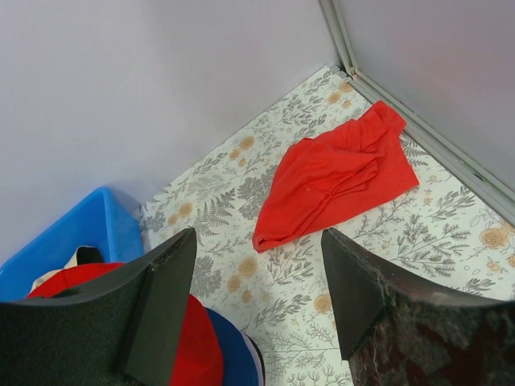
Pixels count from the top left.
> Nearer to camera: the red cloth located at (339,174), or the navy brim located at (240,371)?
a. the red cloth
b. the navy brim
b
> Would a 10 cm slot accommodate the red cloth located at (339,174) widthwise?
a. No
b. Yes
a
